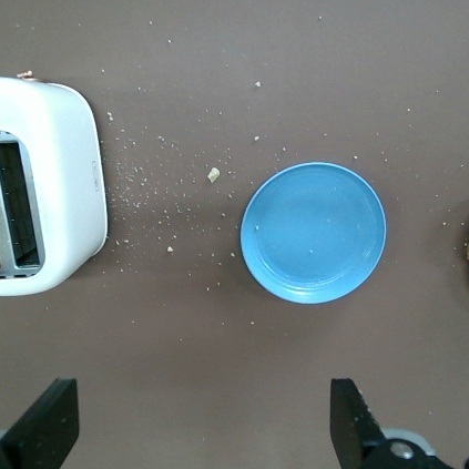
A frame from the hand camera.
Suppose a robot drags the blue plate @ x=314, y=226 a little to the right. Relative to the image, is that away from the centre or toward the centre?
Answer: away from the centre
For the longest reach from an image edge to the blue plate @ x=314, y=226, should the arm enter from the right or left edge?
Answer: left
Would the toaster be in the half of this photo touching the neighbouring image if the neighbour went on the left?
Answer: yes
